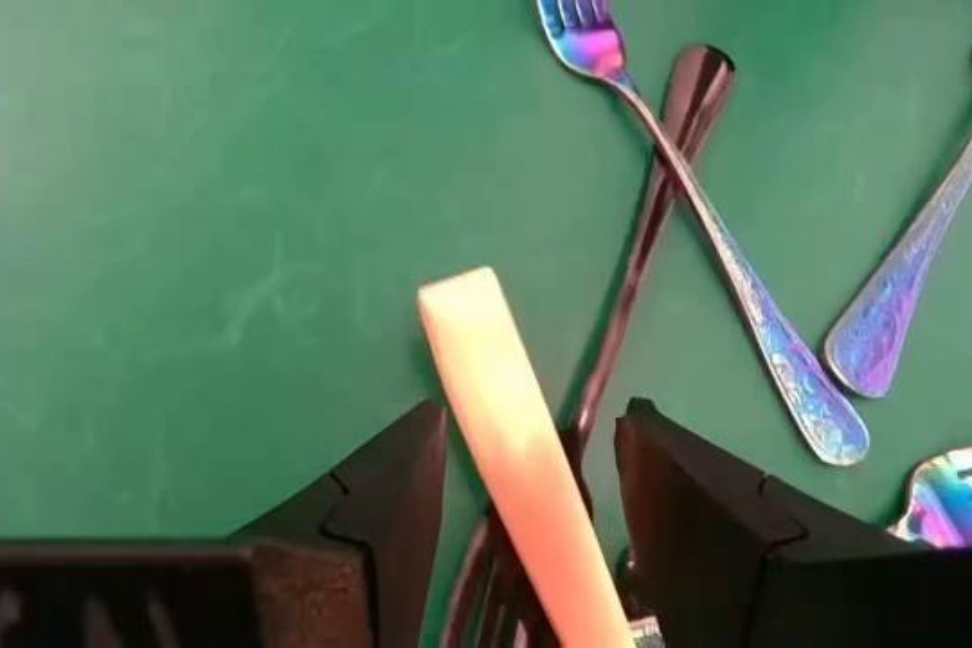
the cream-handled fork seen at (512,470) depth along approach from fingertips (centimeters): 1
